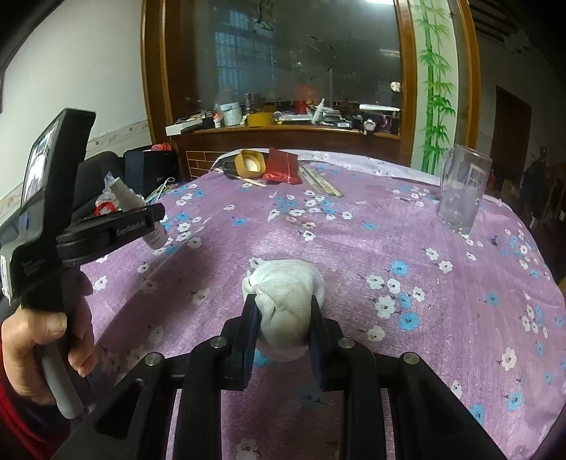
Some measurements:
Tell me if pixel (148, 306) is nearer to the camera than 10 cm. no
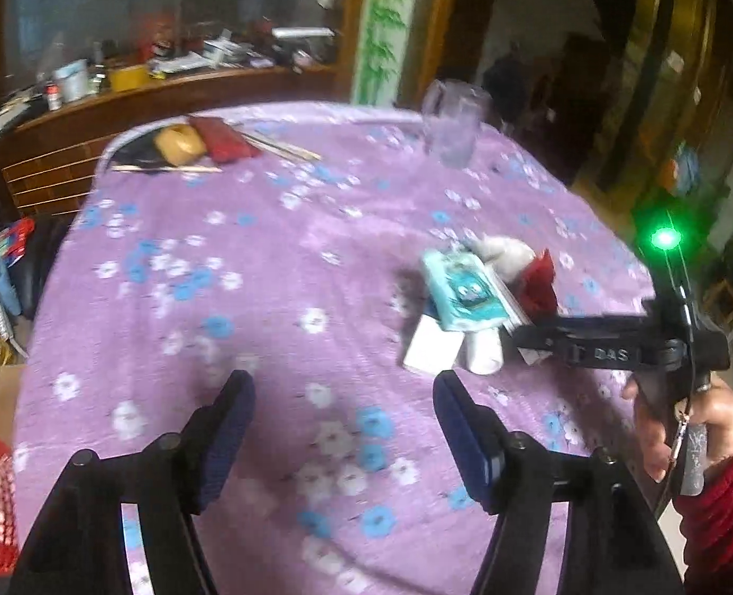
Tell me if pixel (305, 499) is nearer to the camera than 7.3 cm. no
